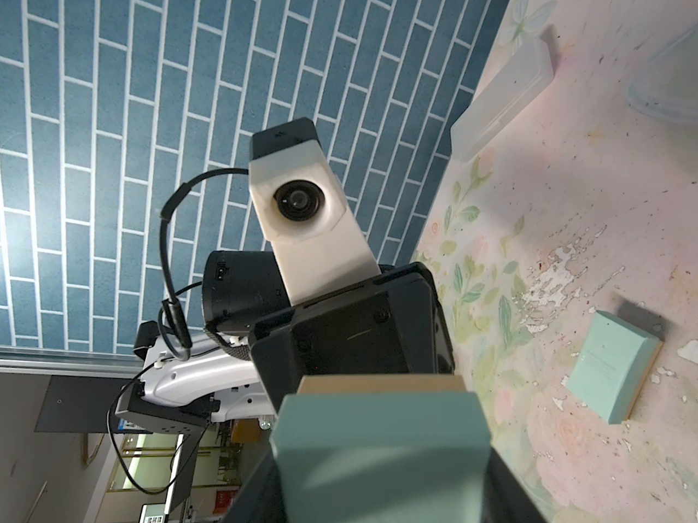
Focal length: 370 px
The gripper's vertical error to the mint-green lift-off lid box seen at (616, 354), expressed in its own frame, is 13 centimetres down.
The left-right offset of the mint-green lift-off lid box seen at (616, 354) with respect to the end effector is 21 centimetres to the right.
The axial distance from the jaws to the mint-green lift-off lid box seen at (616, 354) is 19 centimetres.
